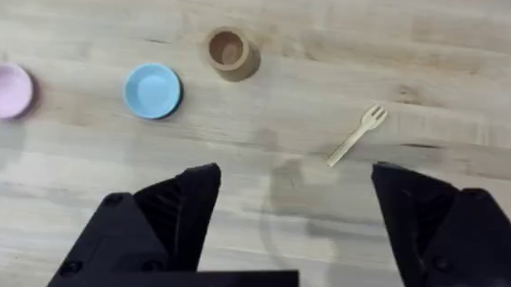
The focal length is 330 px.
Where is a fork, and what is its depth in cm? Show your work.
Position in the image: (358, 136)
Opposite edges: (326, 164), (383, 107)
Apparent size = √((383 − 326)² + (164 − 107)²) = 81 px
Physical size ≈ 11.4 cm
Distance from the camera = focal length × physical size ÷ apparent size = 330 × 11.4 ÷ 81 = 46.4 cm
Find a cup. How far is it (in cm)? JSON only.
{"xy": [228, 51], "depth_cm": 45.2}
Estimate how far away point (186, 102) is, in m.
0.477
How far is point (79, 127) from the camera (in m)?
0.474
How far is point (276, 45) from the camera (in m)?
0.481
